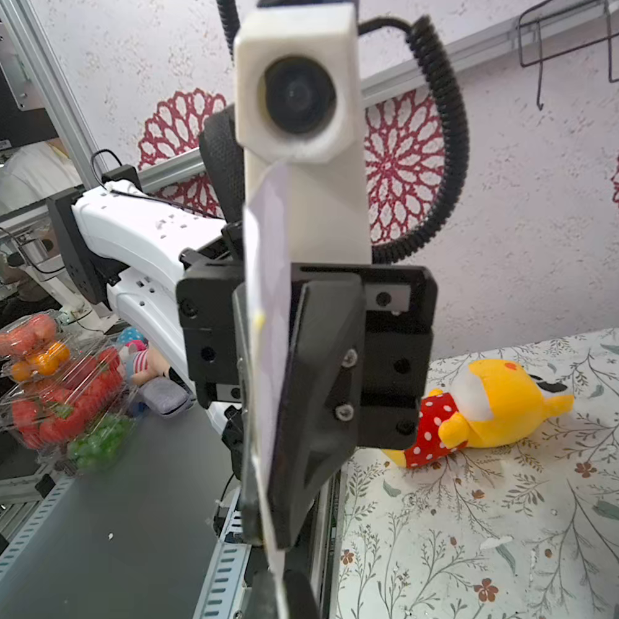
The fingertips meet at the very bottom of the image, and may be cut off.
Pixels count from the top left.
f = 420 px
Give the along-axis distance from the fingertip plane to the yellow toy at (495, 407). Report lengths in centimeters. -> I'd say 30.5 centimeters.
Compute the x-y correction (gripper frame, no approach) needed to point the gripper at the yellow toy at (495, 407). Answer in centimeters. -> Aligning the claw with the yellow toy at (495, 407) in the tool frame takes 21.8 centimeters right and 14.3 centimeters down.
